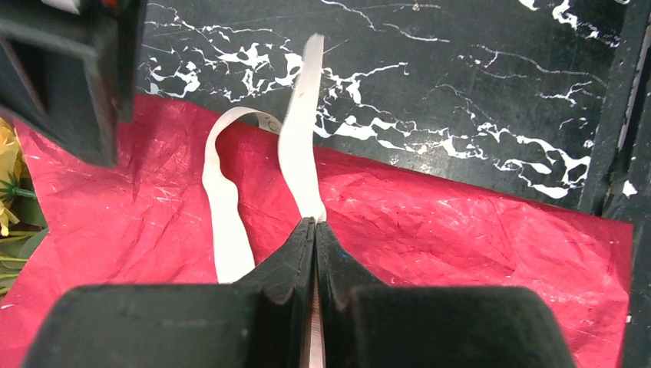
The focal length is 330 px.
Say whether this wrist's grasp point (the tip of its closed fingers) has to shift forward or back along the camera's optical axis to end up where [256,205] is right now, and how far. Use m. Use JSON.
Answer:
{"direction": "forward", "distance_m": 0.060}

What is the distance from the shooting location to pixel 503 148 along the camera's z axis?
25.4 cm

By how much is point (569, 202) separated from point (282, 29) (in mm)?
260

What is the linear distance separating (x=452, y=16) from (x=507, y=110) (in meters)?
0.087

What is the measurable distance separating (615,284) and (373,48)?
21.8 centimetres

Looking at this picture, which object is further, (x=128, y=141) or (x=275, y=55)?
(x=275, y=55)

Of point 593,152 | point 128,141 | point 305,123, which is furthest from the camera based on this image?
point 593,152

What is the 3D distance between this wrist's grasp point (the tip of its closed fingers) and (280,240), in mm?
64

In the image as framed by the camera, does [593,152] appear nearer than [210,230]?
No

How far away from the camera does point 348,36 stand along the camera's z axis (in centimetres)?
26.3

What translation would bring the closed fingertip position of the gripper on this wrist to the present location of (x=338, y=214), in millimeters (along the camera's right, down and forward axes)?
(14, -1, 55)

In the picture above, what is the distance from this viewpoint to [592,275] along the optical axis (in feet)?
0.595

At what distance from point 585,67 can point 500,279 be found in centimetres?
19.4

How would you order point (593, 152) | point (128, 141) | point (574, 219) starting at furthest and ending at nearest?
1. point (593, 152)
2. point (128, 141)
3. point (574, 219)

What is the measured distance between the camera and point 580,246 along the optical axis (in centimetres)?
18.5

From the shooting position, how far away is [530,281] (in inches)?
7.45

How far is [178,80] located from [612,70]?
344mm

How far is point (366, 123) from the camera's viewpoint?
25.6 cm

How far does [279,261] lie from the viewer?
9.4 cm

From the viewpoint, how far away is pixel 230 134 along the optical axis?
215 millimetres

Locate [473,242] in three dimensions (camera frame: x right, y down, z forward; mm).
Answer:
(91, 33, 195)

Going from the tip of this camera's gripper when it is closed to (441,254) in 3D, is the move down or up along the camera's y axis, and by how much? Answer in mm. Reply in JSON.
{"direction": "down", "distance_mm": 22}

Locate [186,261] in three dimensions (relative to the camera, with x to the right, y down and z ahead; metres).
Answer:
(-0.087, 0.049, 0.218)

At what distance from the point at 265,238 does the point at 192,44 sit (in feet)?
0.555

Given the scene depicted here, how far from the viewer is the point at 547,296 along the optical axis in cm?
18.5

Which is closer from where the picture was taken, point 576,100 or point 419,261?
point 419,261

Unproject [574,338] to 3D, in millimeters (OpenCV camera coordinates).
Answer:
(137, 81, 176)
